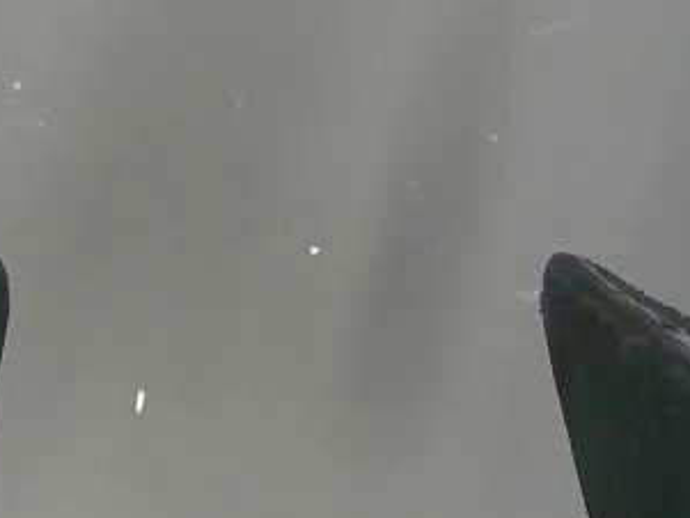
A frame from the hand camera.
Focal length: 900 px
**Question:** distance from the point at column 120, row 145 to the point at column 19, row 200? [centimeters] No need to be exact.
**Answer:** roughly 5 cm

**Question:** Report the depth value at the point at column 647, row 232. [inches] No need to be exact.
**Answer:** roughly 13 in

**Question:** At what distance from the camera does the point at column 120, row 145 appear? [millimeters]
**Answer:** roughly 362 mm

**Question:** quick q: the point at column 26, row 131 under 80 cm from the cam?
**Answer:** yes

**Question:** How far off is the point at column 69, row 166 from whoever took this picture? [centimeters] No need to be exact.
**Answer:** roughly 37 cm

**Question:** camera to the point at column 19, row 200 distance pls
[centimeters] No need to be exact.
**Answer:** roughly 37 cm

